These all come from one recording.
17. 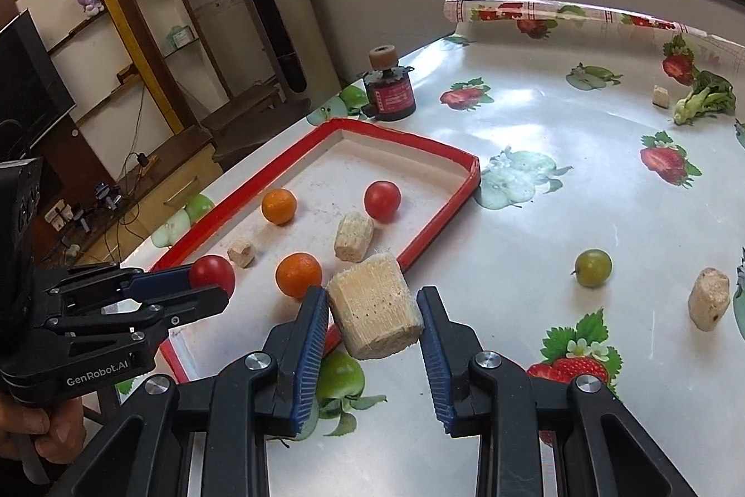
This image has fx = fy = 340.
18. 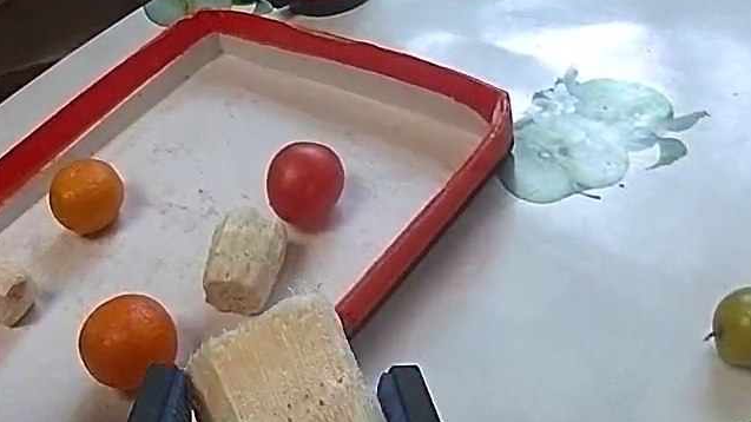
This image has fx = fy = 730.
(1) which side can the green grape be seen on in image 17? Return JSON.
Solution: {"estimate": "right"}
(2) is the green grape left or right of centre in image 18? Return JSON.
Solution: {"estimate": "right"}
